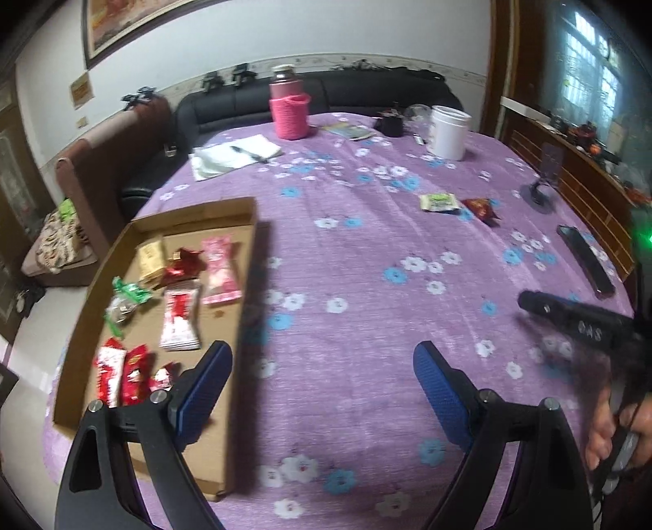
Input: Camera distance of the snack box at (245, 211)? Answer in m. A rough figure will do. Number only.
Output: 0.29
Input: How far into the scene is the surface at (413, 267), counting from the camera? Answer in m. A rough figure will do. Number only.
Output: 0.26
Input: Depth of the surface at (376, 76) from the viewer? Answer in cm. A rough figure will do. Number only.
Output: 113
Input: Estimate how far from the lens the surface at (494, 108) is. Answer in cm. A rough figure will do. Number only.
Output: 108
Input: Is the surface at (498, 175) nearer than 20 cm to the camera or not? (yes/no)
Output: No.
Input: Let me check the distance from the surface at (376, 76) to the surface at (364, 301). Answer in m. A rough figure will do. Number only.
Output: 1.53
